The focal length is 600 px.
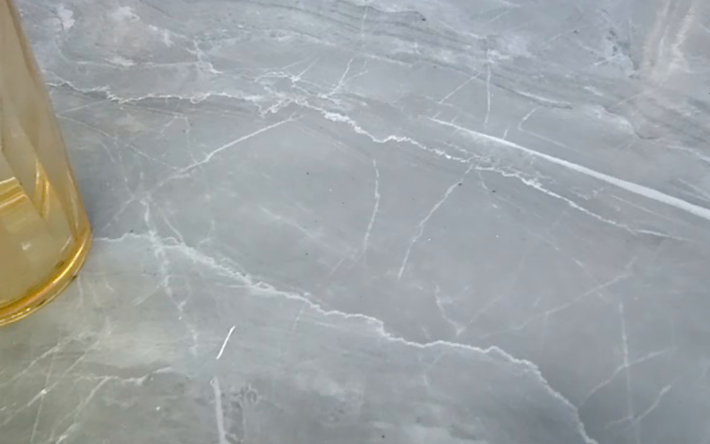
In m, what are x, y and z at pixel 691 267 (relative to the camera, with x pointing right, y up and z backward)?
(0.122, -0.015, -0.216)

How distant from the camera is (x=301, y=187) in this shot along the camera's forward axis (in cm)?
24.6

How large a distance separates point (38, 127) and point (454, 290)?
144mm

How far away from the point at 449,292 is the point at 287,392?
0.209 feet

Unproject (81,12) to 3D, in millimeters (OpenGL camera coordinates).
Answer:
(-150, 108, -329)

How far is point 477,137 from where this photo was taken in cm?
26.0

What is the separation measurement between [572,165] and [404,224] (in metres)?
0.077

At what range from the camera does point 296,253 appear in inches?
8.88

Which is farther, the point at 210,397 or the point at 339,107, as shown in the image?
the point at 339,107

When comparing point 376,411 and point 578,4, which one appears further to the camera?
point 578,4

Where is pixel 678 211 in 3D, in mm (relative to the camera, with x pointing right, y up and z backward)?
(126, 4, -232)

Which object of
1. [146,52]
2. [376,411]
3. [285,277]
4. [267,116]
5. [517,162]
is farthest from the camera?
[146,52]

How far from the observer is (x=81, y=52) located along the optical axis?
307 millimetres

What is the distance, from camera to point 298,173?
250 millimetres

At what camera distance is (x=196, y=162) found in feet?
0.841

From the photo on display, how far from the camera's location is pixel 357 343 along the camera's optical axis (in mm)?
202

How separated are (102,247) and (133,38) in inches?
5.13

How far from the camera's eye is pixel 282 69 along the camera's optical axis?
294mm

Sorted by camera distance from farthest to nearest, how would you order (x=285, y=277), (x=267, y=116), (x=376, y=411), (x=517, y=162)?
(x=267, y=116)
(x=517, y=162)
(x=285, y=277)
(x=376, y=411)

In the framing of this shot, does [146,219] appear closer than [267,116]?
Yes

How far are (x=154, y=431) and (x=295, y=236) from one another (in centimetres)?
7.9

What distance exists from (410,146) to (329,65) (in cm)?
6.6

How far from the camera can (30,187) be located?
187 millimetres
